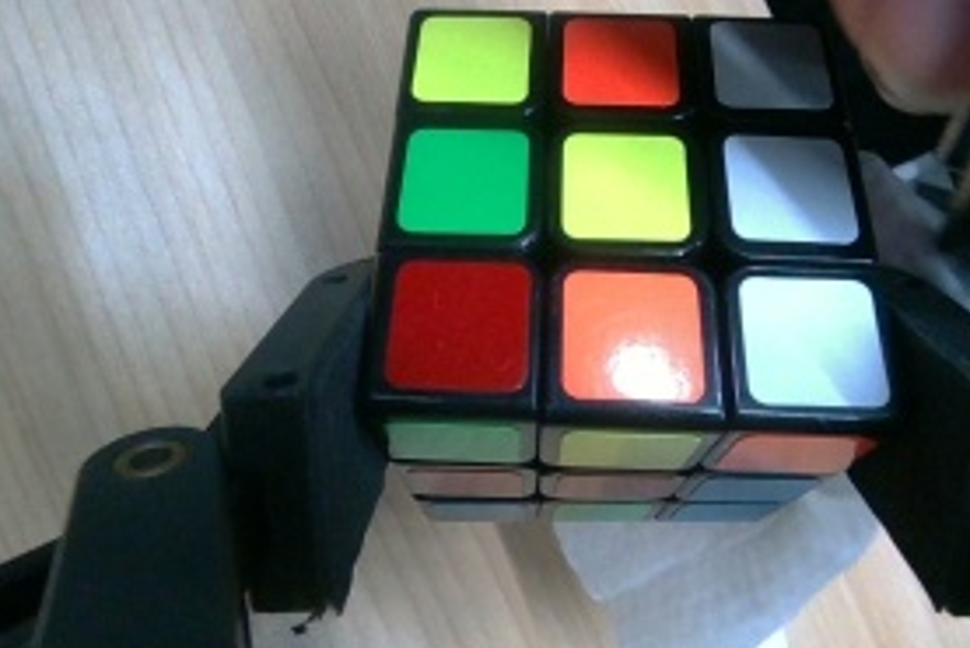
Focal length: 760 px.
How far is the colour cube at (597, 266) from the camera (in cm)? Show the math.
Real span ≈ 4.9 cm
Opposite edges: (379, 266), (870, 266)
Span in pixels = 870 − 379 = 491 px
Distance = focal length × real span / span in pixels = 760 × 4.9 / 491 = 7.6 cm
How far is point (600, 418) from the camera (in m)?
0.069
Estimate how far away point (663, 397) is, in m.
0.070
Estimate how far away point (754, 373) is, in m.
0.070
